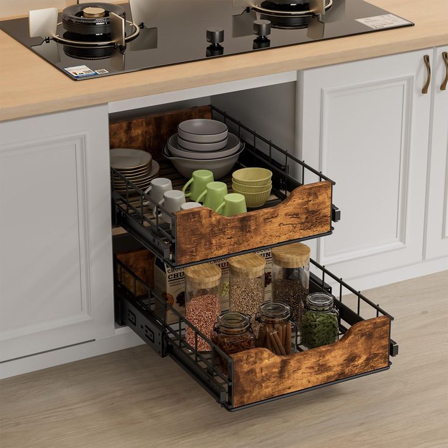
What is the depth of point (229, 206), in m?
4.127
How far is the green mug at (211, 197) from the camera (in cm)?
422.3
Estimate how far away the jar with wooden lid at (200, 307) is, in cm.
414.6
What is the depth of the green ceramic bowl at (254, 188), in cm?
438.9
